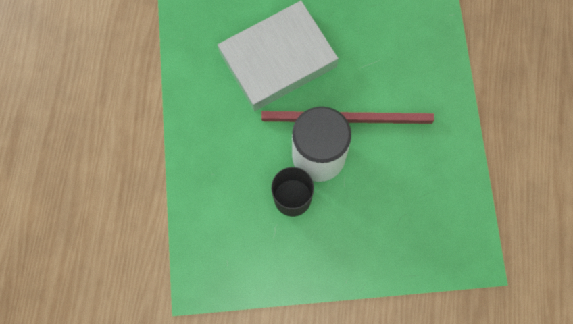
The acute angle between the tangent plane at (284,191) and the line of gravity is 90 degrees.
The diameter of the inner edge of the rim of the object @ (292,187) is 5.3cm.
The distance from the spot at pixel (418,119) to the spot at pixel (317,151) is 18.8cm.
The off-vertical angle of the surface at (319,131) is 90 degrees.
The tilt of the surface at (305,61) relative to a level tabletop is 0 degrees.
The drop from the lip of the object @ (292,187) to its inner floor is 6.3cm.
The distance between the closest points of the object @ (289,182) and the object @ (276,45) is 11.0cm.
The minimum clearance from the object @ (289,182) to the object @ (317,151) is 0.5cm.
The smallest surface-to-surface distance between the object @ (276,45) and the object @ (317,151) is 6.6cm.
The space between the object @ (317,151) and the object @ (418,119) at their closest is 1.3cm.
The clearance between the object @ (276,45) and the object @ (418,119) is 0.9cm.
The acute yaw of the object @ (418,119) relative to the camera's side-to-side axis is 1 degree.
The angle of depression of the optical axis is 75 degrees.
